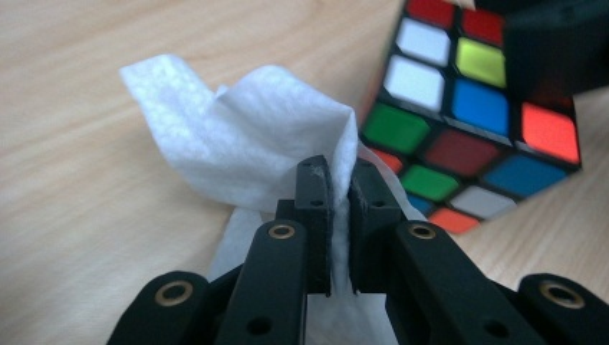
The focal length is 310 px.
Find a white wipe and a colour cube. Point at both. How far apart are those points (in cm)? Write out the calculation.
White wipe: pixel (250, 144), depth ≈ 8.7 cm
Colour cube: pixel (467, 108), depth ≈ 8.4 cm
Gap in the image plane ≈ 6.0 cm
Depth gap = 8.7 - 8.4 = 0.3 cm
Total distance = √(gap in the image plane² + depth gap²) = √(6.0² + 0.3²) = 6.0 cm
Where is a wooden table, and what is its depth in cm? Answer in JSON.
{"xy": [86, 216], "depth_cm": 11.2}
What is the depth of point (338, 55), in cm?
16.7
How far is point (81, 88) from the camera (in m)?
0.138
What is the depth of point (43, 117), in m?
0.129
